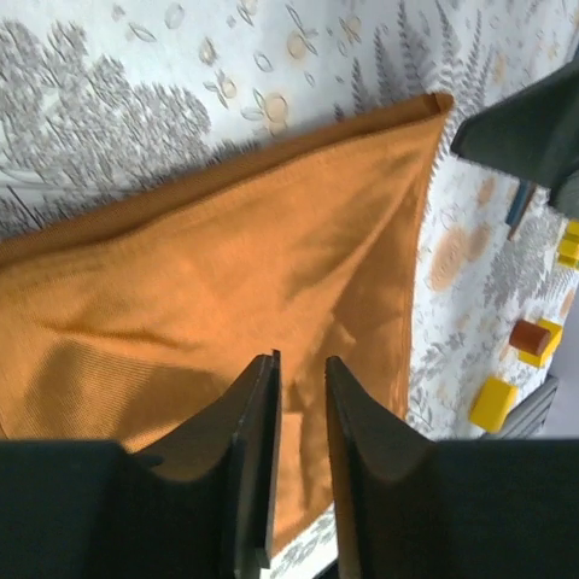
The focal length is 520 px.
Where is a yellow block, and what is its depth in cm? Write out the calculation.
Pixel: (497, 397)
Edges: (481, 428), (504, 382)
Size in the image = sqrt((504 - 481)^2 + (428 - 382)^2) = 51 px
Physical size ≈ 5.1 cm
Distance = focal length * physical size / size in the image = 520 * 5.1 / 51 = 52.0 cm
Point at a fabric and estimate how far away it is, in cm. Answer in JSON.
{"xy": [79, 334], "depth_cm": 16.6}
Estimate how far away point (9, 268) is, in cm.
14.0
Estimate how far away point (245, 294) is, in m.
0.222
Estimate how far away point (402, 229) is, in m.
0.288
